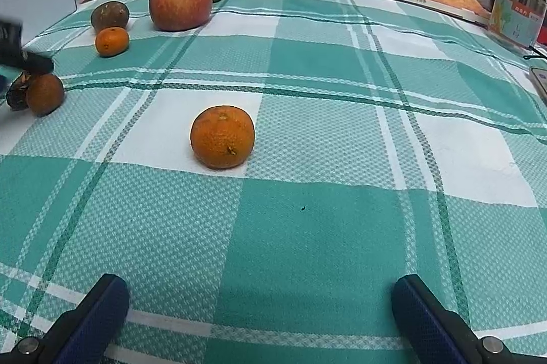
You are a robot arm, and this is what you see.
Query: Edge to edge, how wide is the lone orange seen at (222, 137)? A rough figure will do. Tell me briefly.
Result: Close to 3 cm.
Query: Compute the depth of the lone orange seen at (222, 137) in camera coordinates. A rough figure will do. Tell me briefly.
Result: Somewhere near 14 cm.
